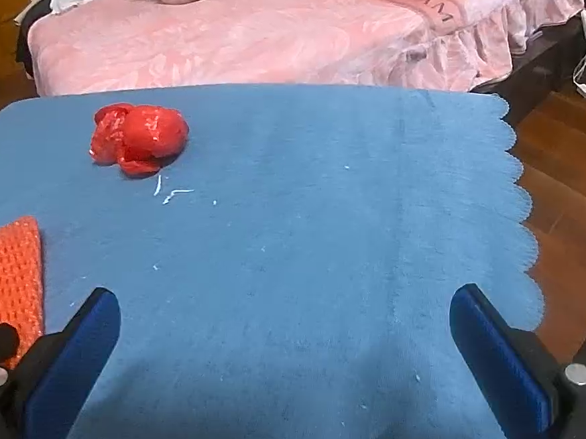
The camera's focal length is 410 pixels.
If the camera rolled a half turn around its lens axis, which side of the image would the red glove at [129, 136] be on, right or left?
right

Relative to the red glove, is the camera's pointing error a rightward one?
yes

